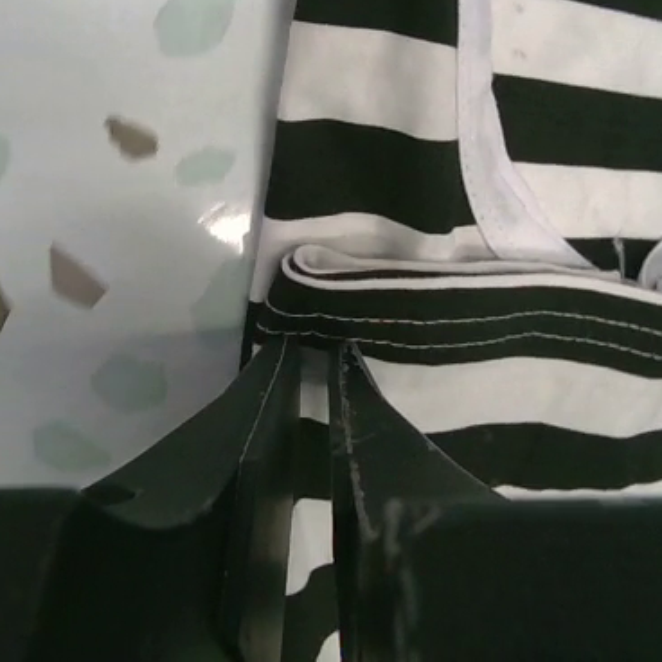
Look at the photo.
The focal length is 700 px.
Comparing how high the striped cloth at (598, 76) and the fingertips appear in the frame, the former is higher.
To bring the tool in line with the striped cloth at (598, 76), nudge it right.
